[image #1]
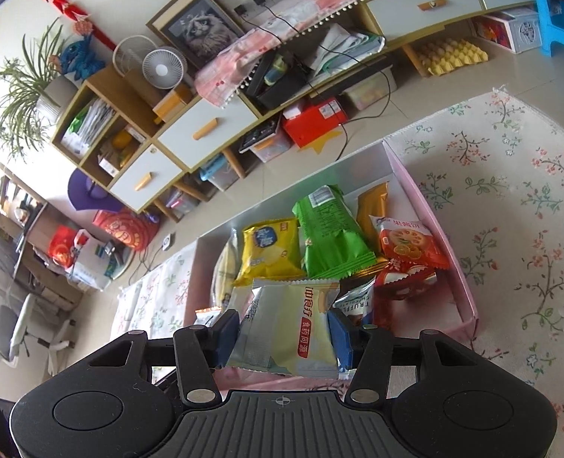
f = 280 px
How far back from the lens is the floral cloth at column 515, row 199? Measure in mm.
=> It's about 180 mm away.
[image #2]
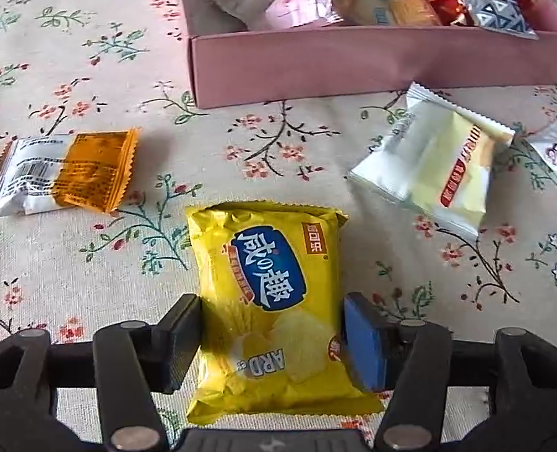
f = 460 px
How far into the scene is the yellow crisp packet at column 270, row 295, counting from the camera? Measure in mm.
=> Depth: 143 mm.
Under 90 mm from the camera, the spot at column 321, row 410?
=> No.
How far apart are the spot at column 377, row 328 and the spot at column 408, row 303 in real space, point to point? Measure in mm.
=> Somewhere around 75 mm.
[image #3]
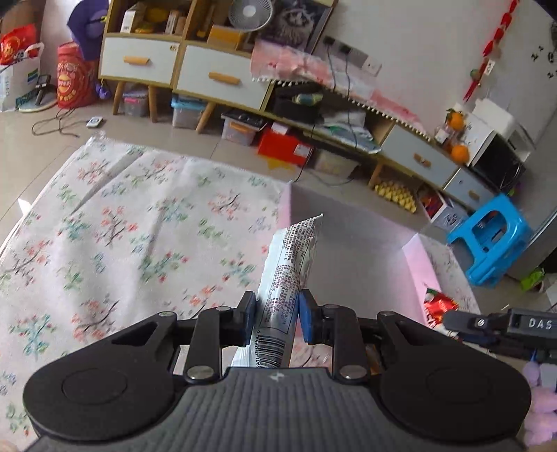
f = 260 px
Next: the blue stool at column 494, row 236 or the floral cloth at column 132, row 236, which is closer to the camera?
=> The floral cloth is nearer the lens.
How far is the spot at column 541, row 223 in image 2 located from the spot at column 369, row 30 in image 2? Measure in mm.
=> It comes to 129 mm.
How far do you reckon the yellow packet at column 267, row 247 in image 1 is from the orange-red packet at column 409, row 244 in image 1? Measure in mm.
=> Somewhere around 122 mm.
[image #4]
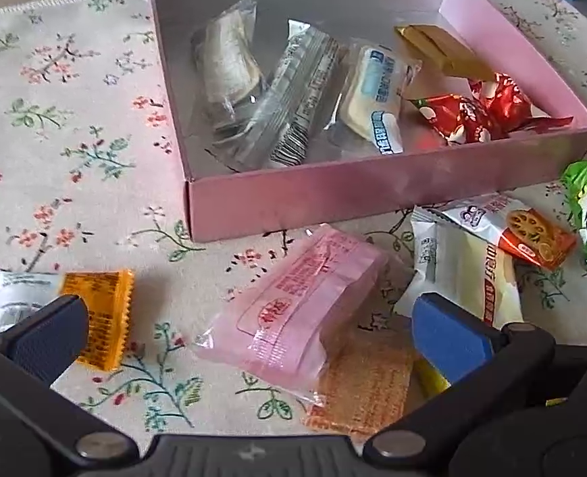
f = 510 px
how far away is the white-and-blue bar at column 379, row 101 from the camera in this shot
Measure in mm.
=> Its depth is about 271 mm.
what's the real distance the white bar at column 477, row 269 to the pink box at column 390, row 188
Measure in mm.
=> About 58 mm.
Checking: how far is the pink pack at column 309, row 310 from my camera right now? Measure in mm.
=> The camera is 167 mm from the pink pack at column 309, row 310.
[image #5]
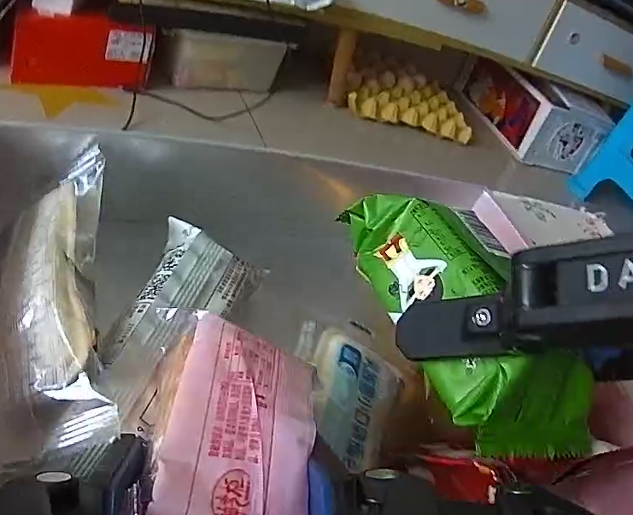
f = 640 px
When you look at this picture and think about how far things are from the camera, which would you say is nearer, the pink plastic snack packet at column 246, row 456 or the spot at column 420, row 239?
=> The pink plastic snack packet at column 246, row 456 is nearer.
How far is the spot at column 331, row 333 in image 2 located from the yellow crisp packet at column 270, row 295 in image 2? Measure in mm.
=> 22 mm
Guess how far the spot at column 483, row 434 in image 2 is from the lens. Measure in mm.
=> Maybe 60 mm.
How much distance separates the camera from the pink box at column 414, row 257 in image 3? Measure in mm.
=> Maybe 394 mm.
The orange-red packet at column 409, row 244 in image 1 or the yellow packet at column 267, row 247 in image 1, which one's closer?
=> The orange-red packet sits closer.
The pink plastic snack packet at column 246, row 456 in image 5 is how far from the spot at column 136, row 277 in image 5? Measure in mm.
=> Best guess: 124 mm.
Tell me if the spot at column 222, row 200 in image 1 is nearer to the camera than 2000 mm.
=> Yes.
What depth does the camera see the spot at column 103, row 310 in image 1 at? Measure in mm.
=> Roughly 1454 mm from the viewpoint.
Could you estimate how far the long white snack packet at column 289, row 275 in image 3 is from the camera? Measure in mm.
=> It's 144 mm away.
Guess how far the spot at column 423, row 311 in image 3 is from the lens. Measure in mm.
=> 339 mm or so.
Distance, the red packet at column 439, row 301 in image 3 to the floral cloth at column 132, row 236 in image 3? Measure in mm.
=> Roughly 313 mm in a straight line.
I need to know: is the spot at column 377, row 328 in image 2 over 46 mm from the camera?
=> Yes.
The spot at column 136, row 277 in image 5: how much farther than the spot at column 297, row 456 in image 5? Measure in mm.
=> Approximately 100 mm.
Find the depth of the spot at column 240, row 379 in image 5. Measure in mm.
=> About 147 mm.
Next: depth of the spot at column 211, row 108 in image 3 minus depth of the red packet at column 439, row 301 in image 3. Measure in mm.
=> 771 mm.
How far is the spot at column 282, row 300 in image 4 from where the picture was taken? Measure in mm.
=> Roughly 170 mm from the viewpoint.
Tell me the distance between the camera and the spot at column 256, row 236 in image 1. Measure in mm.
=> Around 268 mm.
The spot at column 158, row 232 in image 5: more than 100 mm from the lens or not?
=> Yes.
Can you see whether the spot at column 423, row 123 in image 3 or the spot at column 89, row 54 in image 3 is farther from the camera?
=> The spot at column 423, row 123 in image 3, it's more distant.
